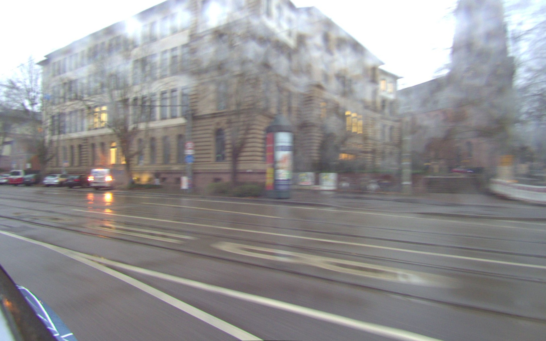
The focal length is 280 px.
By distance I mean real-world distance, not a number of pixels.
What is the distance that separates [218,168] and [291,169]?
10626 mm

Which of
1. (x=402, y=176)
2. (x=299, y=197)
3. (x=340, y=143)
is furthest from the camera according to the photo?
(x=340, y=143)

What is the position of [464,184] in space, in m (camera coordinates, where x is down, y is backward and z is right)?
(1.17, -23.25, 16.05)

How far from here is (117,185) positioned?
26.8 metres

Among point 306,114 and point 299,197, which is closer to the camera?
point 299,197

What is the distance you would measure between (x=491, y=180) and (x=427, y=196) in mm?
4736

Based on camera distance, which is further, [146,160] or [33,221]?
[146,160]

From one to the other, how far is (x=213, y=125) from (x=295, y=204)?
14678 millimetres

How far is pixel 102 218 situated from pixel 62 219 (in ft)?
3.75

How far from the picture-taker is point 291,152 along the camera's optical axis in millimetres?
17716

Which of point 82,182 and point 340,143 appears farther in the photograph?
point 82,182

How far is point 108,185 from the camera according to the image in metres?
25.7

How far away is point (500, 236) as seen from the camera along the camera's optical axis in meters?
18.8

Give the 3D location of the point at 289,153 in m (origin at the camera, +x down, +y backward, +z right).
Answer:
(-0.96, -17.34, 1.25)

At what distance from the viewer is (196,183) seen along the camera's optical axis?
27670mm

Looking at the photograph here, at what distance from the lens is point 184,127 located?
2943 cm

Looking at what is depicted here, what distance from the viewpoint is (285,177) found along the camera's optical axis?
676 inches

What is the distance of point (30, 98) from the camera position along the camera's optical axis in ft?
108

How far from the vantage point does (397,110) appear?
2094 inches

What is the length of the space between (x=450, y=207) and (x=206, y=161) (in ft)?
67.8

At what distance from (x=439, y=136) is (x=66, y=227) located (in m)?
34.7

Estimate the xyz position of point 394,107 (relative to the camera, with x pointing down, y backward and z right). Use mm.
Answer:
(-11268, -52791, 23478)

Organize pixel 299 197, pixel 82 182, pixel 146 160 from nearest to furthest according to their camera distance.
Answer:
1. pixel 299 197
2. pixel 82 182
3. pixel 146 160
